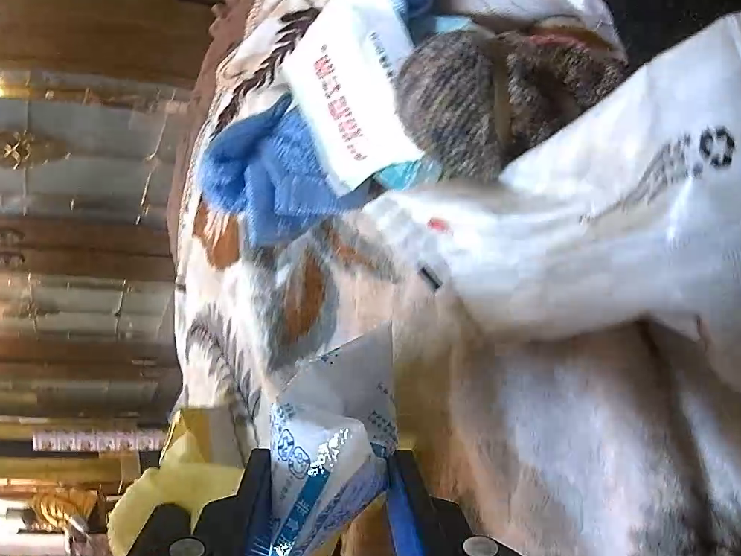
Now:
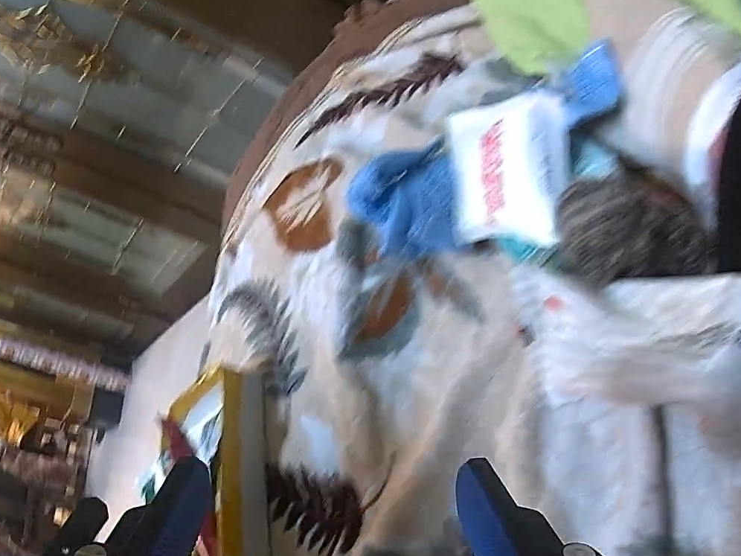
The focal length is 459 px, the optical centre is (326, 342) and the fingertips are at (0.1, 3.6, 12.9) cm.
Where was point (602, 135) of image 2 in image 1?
[456, 6]
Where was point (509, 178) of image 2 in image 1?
[352, 98]
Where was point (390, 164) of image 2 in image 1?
[231, 139]
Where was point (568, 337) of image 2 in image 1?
[475, 263]
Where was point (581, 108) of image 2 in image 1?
out of view
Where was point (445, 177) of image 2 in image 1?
[299, 129]
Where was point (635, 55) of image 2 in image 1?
out of view
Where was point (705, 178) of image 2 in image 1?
out of view
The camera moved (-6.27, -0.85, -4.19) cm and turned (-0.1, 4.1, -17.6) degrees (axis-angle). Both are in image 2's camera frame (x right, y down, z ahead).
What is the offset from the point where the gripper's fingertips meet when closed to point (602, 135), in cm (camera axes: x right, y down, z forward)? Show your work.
Match in image 1: (456, 6)
Lens distortion: too large to triangulate
Depth by eye ≈ 17.4 cm
Right of the camera ≈ 13.2 cm
Down from the camera ≈ -9.9 cm
From the fingertips = (right, down, depth) - fingertips = (13.2, -9.9, 17.4) - (0.1, 3.6, 12.9) = (13.1, -13.5, 4.5) cm
If I closed now, would that point be between the fingertips? no
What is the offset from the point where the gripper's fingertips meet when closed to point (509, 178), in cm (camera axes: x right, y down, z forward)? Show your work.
Match in image 1: (352, 98)
Lens distortion: too large to triangulate
Depth by eye ≈ 19.1 cm
Right of the camera ≈ 8.5 cm
Down from the camera ≈ -7.6 cm
From the fingertips = (right, down, depth) - fingertips = (8.5, -7.6, 19.1) - (0.1, 3.6, 12.9) = (8.4, -11.2, 6.2) cm
If I closed now, would that point be between the fingertips? no
